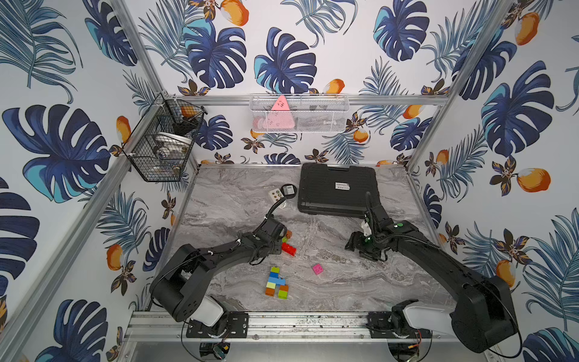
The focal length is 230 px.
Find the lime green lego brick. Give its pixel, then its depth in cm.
(282, 295), 80.8 cm
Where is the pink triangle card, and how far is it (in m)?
(279, 117), 0.925 m
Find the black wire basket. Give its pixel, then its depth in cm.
(158, 148), 84.8 cm
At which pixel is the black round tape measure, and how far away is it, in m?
(289, 190), 1.113 m
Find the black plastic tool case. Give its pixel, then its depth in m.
(321, 189), 1.052 m
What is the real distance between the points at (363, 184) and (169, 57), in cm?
94.7
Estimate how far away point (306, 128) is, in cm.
93.0
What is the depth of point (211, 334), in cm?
69.1
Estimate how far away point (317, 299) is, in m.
0.819
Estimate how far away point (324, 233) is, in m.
0.990
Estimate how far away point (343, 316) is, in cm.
79.0
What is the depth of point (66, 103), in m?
0.552
